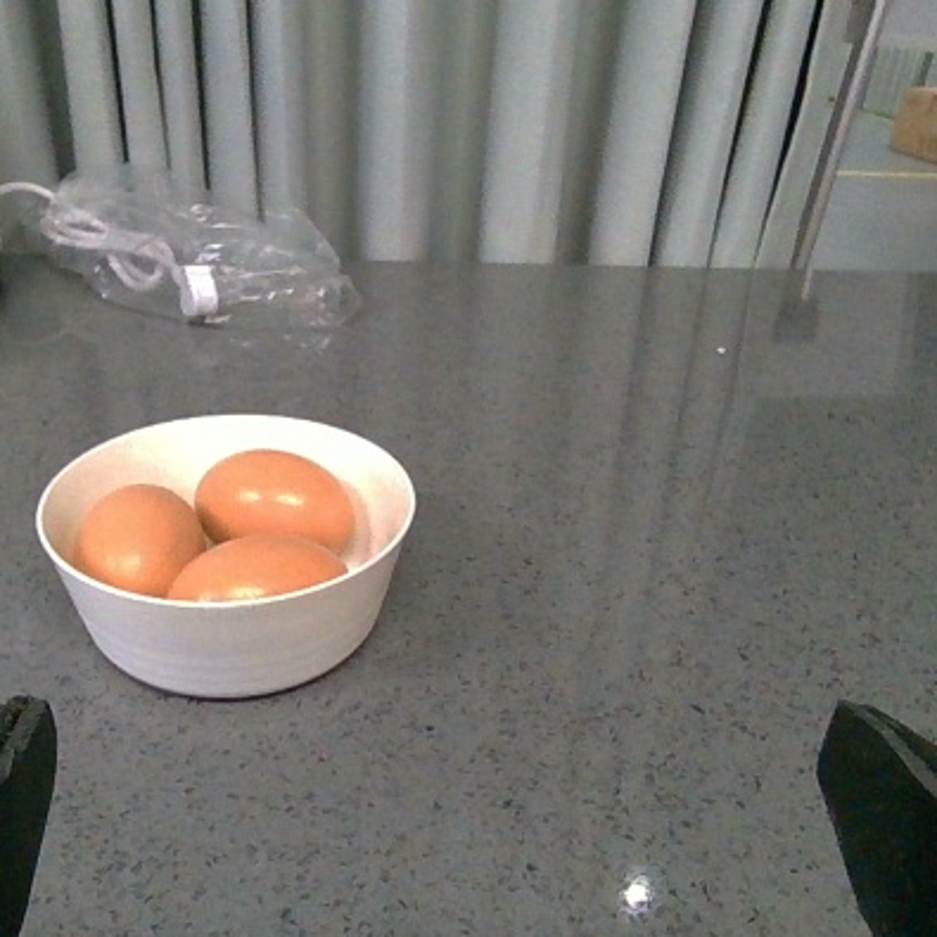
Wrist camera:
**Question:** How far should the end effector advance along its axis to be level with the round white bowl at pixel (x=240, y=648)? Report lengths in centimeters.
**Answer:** 13.5 cm.

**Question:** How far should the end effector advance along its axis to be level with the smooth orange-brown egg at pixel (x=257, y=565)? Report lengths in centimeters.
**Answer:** 15.4 cm.

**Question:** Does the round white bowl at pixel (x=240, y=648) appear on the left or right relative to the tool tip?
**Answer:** Left.

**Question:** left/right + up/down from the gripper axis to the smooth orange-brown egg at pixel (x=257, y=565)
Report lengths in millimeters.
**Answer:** Left by 34 mm, down by 80 mm.

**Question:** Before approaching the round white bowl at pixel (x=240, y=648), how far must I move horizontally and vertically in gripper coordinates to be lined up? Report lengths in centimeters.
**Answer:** Left by 3.8 cm, down by 9.5 cm.

